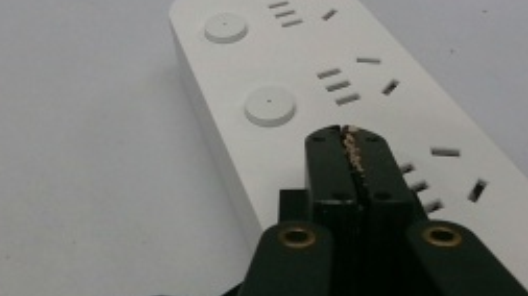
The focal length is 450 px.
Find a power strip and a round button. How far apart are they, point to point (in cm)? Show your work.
Power strip: at (295, 63), depth ≈ 14.2 cm
Round button: at (270, 105), depth ≈ 12.9 cm
Difference across the image ≈ 1.6 cm
Depth difference = 14.2 - 12.9 = 1.3 cm
Straight-line distance = sqrt(difference across the image^2 + depth difference^2) = sqrt(1.6^2 + 1.3^2) = 2.1 cm
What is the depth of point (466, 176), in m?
0.114
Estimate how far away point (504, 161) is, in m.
0.118
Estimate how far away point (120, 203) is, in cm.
14.7
